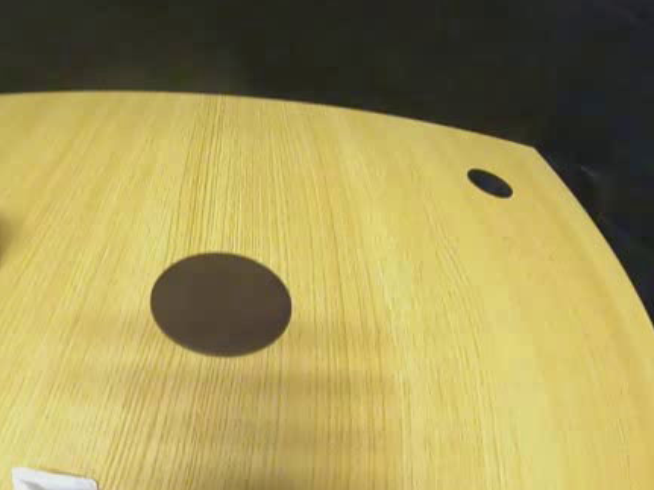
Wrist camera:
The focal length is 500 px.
From the camera, how far is pixel (x=220, y=31)? Roughly is fine. Answer in a sentence.
Answer:
Its depth is about 50 cm.
I need to know: is pixel (x=78, y=94) nearer the camera than pixel (x=198, y=427) is?
Answer:
No
how far pixel (x=78, y=94) from pixel (x=32, y=245)
Roughly is fine. Answer in a sentence.
Answer:
They're about 34 cm apart.
